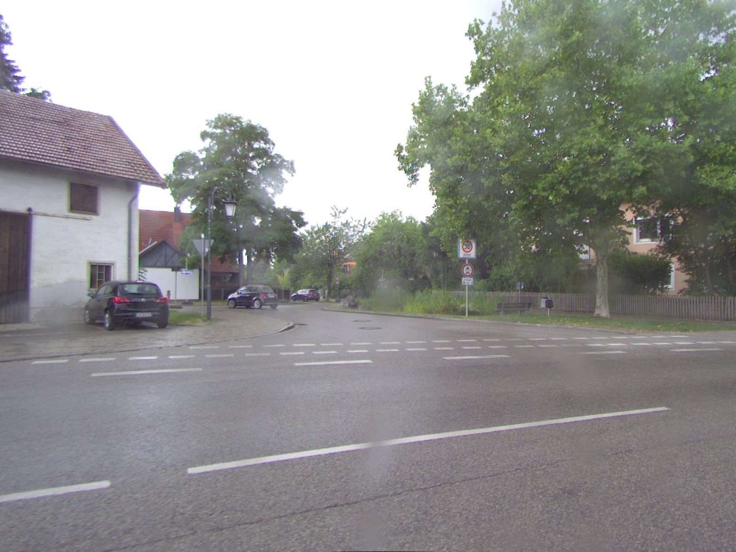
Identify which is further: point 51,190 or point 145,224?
point 145,224

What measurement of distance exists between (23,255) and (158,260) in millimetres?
24757

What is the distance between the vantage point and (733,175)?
12.2 meters

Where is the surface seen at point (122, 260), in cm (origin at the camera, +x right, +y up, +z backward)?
(-957, 58, -1805)

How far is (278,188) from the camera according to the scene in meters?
40.7

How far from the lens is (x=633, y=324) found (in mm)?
14982

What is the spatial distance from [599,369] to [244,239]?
31.5 metres

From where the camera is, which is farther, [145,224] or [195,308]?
[145,224]

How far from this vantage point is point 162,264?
39.4 metres

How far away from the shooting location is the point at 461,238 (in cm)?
2024

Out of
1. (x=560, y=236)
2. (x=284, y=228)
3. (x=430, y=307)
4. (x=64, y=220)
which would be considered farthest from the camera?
(x=284, y=228)

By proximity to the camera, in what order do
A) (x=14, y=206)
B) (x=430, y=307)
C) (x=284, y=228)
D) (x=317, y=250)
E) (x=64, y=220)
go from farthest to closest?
(x=317, y=250), (x=284, y=228), (x=430, y=307), (x=64, y=220), (x=14, y=206)

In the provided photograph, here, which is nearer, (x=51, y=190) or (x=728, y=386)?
(x=728, y=386)

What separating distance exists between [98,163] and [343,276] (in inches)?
1774

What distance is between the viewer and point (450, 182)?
55.1 feet

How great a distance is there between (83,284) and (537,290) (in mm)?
22944

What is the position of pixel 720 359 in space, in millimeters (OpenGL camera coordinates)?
(6903, -1571, -8615)

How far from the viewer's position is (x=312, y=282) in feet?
208

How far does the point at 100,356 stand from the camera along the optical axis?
8212 millimetres

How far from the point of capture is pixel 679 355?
30.1ft

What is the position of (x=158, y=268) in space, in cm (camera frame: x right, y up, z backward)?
(-1784, 59, -3927)

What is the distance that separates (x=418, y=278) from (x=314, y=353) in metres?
47.2

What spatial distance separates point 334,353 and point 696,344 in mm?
8947
